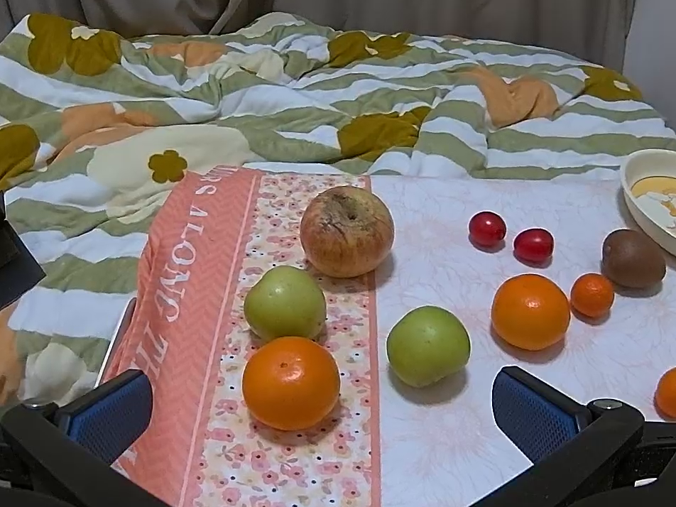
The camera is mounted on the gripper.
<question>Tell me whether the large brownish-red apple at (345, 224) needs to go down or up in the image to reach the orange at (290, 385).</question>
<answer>down</answer>
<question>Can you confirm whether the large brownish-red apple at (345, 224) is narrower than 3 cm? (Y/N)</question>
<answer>N</answer>
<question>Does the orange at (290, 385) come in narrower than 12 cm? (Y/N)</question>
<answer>Y</answer>
